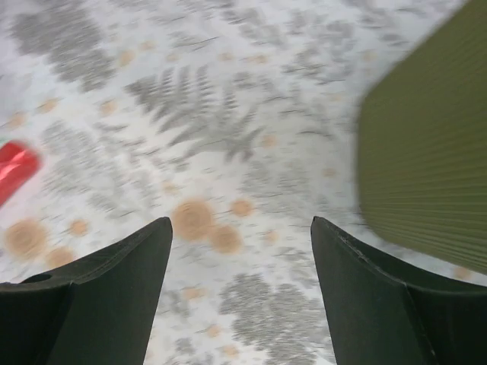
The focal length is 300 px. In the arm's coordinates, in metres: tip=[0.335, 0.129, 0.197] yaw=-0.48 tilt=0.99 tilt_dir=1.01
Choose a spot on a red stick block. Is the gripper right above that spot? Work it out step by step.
Red stick block: pixel (19, 161)
Spot straight below the gripper: (224, 221)
Error right in the image ≈ -0.203 m
Error up in the image ≈ 0.059 m
Image right, in the arm's axes = (cos(yaw), sin(yaw)) = (cos(-0.48), sin(-0.48)) = (0.887, -0.462)
Image up, in the arm's axes = (-sin(yaw), cos(yaw)) = (0.462, 0.887)
Move = error right · image right + error up · image up = -0.203 · (0.887, -0.462) + 0.059 · (0.462, 0.887) = (-0.153, 0.146) m
New position = tip + move = (0.335, 0.129) + (-0.153, 0.146) = (0.182, 0.275) m
Length of the move = √((-0.153)² + 0.146²) = 0.211 m
Lined up (within 0.02 m)? 0.211 ≥ 0.02, so no
